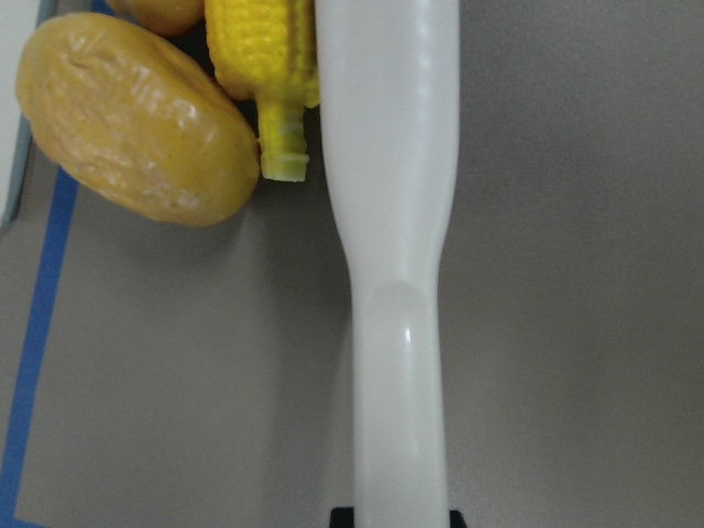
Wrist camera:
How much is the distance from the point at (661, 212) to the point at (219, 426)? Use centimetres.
About 20.6 centimetres, straight-line.
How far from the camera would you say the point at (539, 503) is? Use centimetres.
Roughly 21.8 centimetres from the viewpoint.
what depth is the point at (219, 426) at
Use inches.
Looks like 8.8 inches.
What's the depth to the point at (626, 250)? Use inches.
I'd say 8.2 inches.
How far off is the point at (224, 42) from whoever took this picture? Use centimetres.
I'd estimate 16.9 centimetres.
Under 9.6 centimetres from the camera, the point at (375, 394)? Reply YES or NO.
NO
